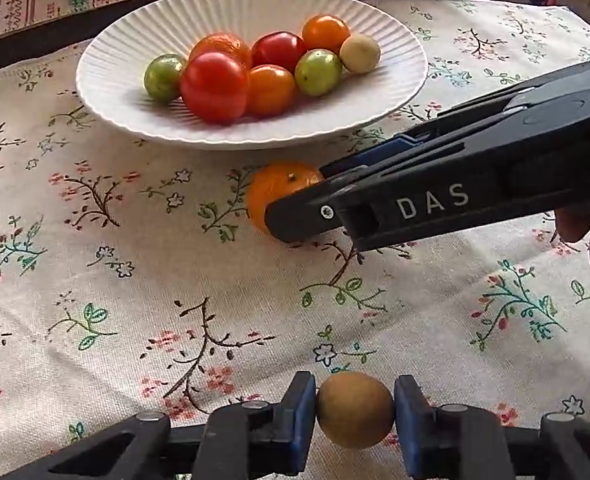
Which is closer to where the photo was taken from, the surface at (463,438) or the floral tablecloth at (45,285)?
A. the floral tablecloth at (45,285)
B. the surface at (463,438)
B

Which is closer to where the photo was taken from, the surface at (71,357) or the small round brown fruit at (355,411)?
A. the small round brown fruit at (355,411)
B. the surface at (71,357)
A

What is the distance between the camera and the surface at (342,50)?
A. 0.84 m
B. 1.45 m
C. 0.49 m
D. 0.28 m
D

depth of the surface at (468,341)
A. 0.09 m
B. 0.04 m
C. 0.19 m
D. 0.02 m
C

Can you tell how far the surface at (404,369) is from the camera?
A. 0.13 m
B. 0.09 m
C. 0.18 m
C

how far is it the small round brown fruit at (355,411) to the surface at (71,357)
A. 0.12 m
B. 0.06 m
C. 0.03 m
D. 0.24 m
A

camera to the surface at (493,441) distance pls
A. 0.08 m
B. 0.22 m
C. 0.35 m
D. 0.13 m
A

